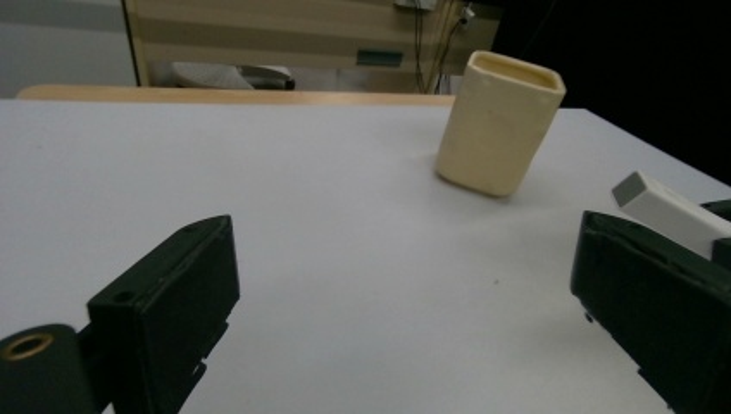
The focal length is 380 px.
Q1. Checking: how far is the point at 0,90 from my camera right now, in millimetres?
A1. 1112

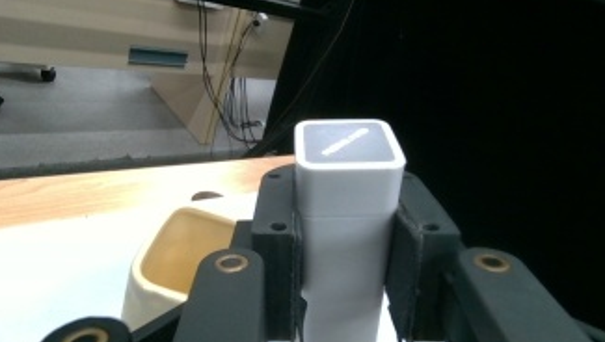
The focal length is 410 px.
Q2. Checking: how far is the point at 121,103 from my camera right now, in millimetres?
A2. 1897

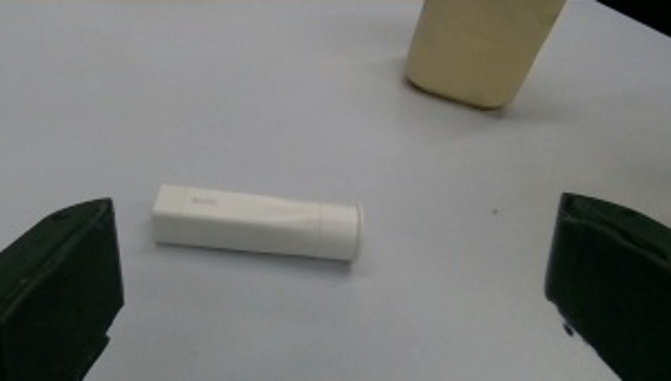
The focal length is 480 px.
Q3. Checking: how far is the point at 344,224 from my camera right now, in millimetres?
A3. 207

